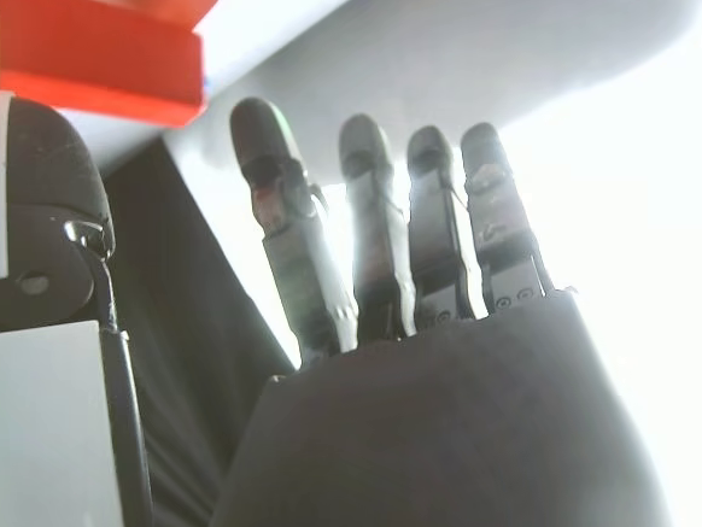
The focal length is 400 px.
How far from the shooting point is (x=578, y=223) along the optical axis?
0.307m

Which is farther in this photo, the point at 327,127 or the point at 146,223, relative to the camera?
the point at 146,223

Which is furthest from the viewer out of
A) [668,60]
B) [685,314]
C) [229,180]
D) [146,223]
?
[146,223]

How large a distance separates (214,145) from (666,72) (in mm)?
382

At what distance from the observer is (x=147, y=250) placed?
686mm

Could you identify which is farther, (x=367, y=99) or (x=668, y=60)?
(x=367, y=99)

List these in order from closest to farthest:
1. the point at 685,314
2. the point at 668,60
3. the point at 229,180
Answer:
the point at 668,60
the point at 685,314
the point at 229,180

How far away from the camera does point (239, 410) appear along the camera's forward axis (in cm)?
71.5

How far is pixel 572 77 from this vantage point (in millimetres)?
243

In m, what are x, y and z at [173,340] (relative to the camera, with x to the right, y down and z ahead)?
(-0.306, 0.133, 0.691)

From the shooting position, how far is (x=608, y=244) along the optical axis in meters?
0.307

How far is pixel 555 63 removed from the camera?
242 mm

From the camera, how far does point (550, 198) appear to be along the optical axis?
0.304m

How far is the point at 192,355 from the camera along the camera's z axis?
699 mm

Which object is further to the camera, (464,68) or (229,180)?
(229,180)

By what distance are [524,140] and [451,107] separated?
0.057 meters

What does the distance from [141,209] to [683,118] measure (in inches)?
27.92

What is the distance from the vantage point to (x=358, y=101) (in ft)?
1.092

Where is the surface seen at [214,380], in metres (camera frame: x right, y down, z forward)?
(-0.242, 0.208, 0.706)

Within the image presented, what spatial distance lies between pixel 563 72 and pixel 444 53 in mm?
78

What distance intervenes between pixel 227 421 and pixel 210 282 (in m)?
0.250

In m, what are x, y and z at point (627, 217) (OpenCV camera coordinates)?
(0.205, -0.034, 0.287)

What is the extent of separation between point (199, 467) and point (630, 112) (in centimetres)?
77.8
